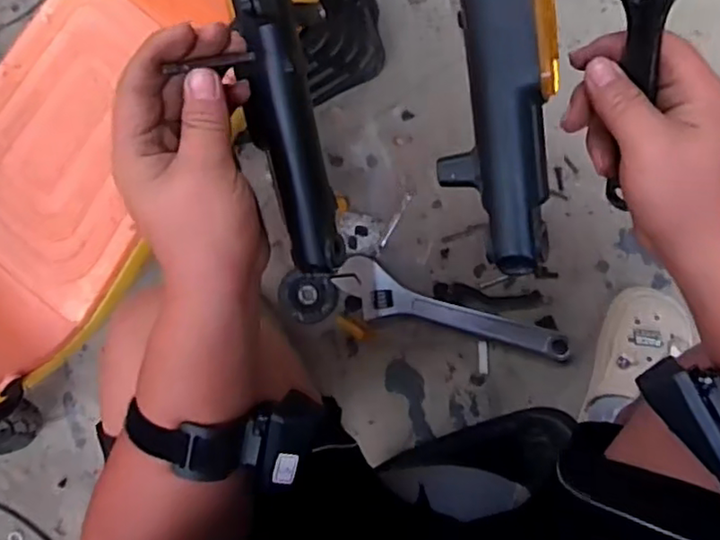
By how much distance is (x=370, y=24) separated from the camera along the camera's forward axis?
867mm

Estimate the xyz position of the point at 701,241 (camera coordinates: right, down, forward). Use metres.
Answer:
(0.184, -0.015, 0.337)

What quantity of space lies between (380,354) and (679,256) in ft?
2.070

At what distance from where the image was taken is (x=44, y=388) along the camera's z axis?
3.287ft

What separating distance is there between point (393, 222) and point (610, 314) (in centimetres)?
33.9

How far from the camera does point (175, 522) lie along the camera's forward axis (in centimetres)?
40.8

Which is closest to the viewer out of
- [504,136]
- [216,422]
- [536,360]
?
[504,136]

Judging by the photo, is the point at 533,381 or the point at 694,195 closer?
the point at 694,195

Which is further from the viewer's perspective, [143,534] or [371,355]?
[371,355]

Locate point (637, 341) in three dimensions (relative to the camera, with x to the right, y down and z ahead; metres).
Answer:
(0.364, 0.093, 0.823)

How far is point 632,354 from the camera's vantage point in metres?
0.816

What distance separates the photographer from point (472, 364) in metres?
0.924

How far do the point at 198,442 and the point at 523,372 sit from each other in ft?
2.100

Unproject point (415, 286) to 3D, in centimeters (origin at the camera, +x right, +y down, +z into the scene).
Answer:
(8.3, 2.5, 94.3)

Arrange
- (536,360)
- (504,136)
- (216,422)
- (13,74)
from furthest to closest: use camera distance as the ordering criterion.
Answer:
1. (536,360)
2. (13,74)
3. (216,422)
4. (504,136)

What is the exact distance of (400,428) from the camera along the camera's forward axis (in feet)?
3.088

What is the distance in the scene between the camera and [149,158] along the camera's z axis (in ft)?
1.108

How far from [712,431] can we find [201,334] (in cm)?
30.8

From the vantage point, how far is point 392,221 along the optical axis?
95.7cm

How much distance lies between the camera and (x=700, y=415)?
1.232 feet

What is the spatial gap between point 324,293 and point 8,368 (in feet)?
1.402

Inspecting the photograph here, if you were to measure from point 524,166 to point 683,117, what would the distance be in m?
0.092

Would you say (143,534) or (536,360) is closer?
(143,534)
